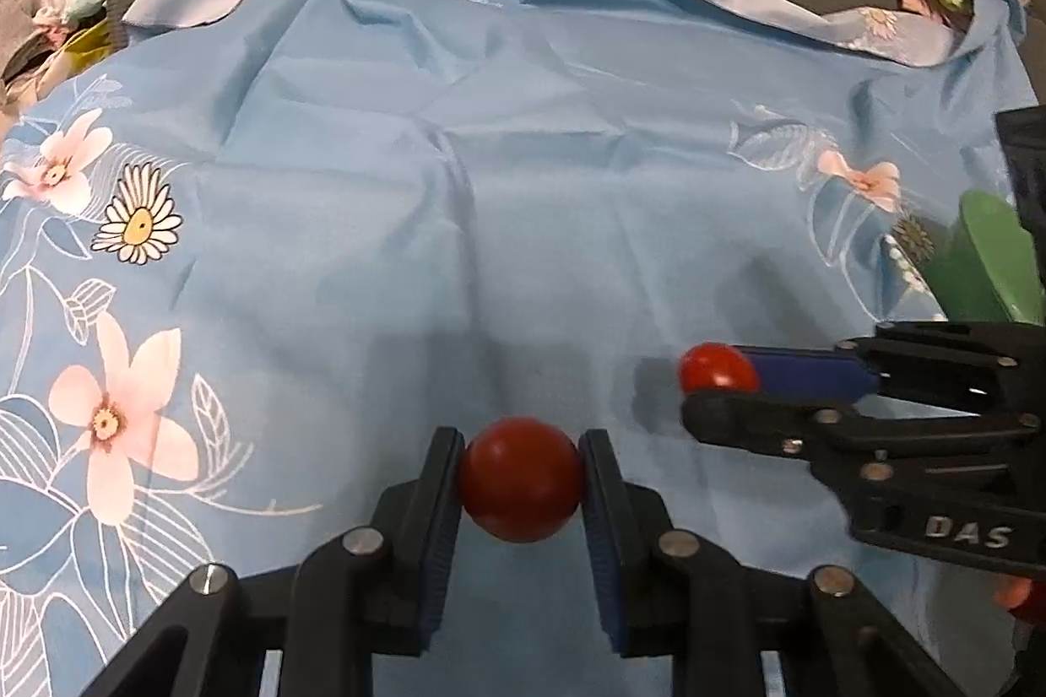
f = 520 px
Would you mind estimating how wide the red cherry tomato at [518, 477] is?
2.6 centimeters
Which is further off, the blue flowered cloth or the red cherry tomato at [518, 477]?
the blue flowered cloth
